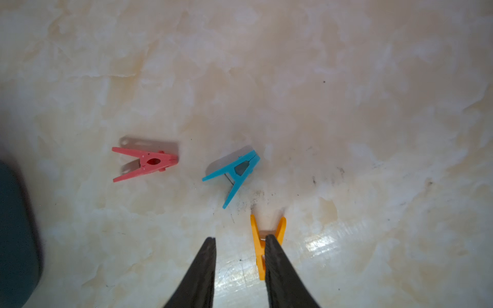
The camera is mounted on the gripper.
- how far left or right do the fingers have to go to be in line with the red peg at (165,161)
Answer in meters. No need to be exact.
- From here, 0.07 m to the left.
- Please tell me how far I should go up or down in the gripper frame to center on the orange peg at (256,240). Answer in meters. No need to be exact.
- Shift 0.04 m down.
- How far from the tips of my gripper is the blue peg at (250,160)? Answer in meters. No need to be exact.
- 0.07 m from the fingertips.
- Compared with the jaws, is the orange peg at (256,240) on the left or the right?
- I'm going with right.
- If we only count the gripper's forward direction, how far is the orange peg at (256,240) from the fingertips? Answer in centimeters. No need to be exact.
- 3 cm more.
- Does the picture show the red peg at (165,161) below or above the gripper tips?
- The red peg at (165,161) appears above the gripper tips in the picture.
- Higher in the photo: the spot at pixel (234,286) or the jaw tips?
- The jaw tips are higher in the photo.
